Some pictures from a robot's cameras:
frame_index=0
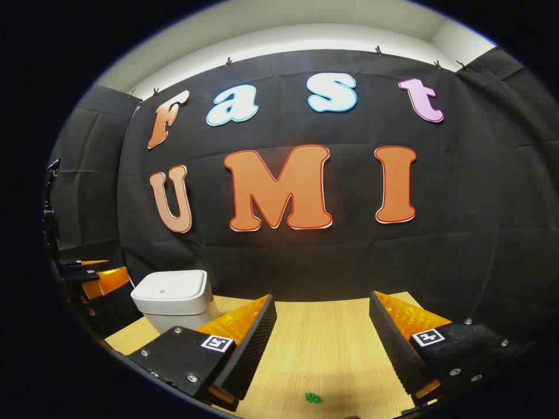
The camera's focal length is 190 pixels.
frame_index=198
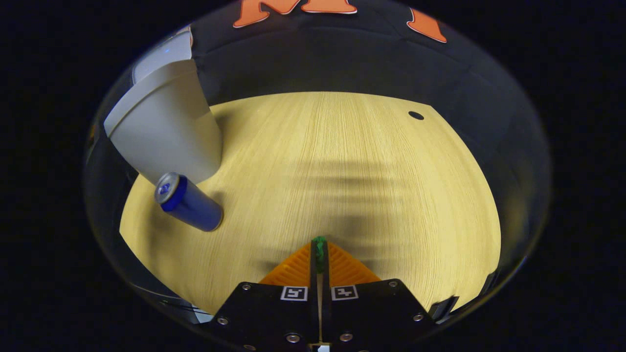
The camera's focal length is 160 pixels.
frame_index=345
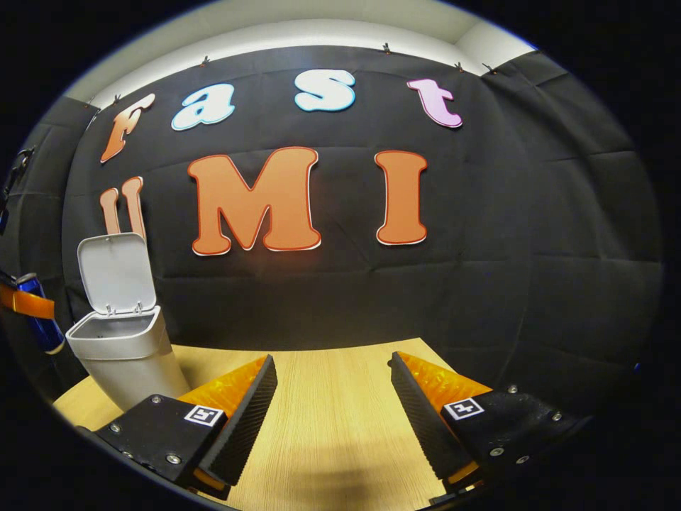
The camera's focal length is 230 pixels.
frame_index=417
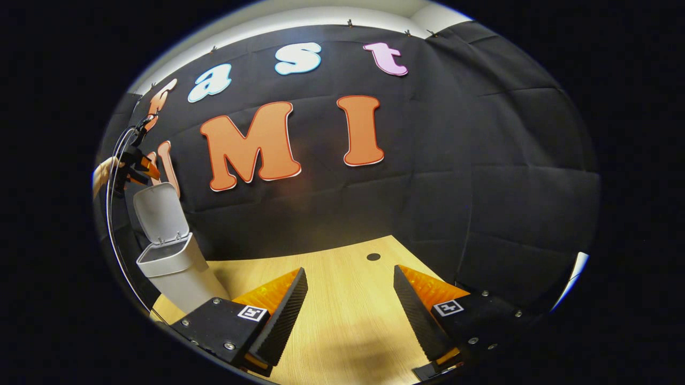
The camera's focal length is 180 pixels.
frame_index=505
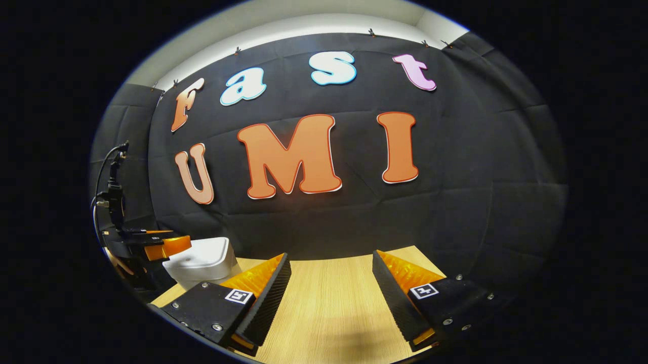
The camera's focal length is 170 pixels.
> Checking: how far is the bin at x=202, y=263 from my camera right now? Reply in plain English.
26 centimetres from the camera.
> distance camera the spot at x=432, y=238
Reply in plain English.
Estimated at 64 centimetres.
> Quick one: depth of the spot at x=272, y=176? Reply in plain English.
Close to 57 centimetres.
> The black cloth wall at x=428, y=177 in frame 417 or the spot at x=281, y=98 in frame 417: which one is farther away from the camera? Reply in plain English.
That's the black cloth wall at x=428, y=177 in frame 417.
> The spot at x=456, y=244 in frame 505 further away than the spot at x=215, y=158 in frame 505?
Yes.
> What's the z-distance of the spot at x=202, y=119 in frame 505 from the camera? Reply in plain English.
Its depth is about 49 centimetres.
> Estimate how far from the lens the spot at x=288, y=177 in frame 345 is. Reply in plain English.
About 55 centimetres.
